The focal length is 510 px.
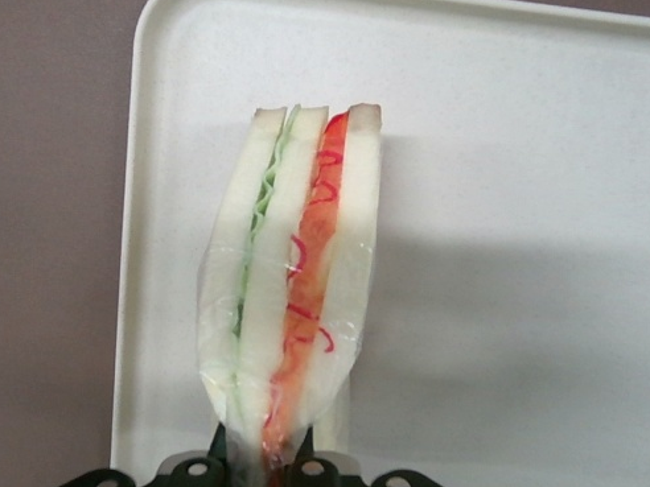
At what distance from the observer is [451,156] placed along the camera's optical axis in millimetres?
223

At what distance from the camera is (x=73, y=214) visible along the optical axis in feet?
0.774

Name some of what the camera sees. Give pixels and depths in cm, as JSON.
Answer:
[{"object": "sandwich", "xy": [295, 273], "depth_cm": 13.1}, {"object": "tray", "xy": [542, 206], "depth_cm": 22.6}]

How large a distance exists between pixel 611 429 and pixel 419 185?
0.148m

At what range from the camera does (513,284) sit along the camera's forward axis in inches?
9.11

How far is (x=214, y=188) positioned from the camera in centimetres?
22.8

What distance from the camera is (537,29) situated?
21.5 centimetres

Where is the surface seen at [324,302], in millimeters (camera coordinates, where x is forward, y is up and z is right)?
(130, -15, 0)

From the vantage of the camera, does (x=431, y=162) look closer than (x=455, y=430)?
Yes

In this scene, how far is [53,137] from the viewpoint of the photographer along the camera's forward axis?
0.756 ft

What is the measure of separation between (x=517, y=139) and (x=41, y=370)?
0.250 m

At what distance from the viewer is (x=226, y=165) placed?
0.744 ft

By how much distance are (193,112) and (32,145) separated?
0.257 ft

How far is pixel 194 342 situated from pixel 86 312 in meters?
0.056

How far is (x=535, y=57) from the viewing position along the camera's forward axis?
0.216 metres

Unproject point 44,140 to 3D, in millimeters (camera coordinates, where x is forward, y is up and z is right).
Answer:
(231, 47, -128)

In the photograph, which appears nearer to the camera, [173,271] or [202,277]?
[202,277]

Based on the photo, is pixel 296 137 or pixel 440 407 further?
pixel 440 407
